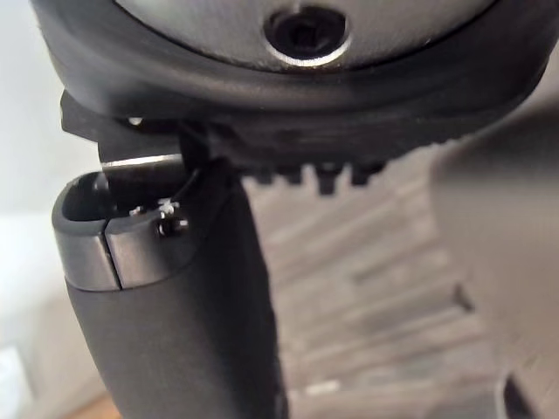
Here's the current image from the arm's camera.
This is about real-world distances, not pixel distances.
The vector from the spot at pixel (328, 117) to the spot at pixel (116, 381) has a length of 8.2 cm.
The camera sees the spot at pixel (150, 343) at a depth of 6.1 cm.
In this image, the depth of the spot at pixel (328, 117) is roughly 5.7 cm.
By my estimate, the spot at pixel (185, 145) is 6.0 cm from the camera.
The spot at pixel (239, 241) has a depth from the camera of 7.1 cm.
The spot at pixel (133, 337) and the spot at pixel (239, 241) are 3.3 cm apart.
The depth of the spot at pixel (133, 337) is 6.1 cm.
